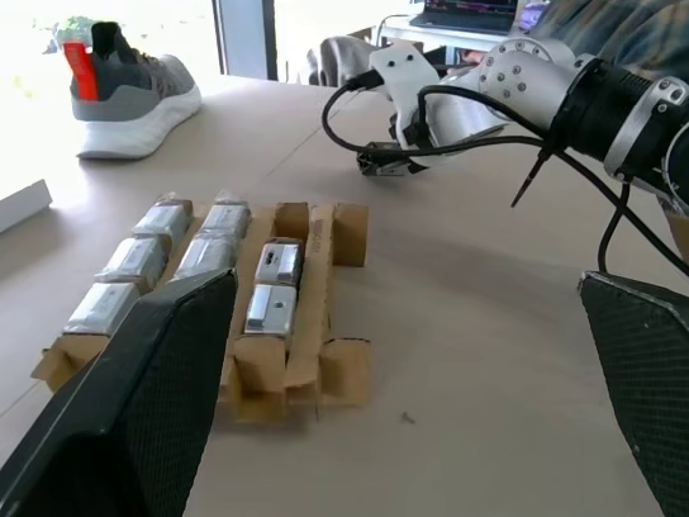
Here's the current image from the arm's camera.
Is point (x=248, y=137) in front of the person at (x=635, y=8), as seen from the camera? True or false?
true
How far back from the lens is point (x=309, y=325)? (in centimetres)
I'd estimate 27.1 centimetres.
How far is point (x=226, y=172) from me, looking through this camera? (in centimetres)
It's 51.0 centimetres away.
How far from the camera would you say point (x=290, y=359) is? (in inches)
10.1 inches.
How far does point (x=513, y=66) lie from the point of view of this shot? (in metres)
It's 0.307 metres away.
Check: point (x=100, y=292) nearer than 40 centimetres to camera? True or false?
true
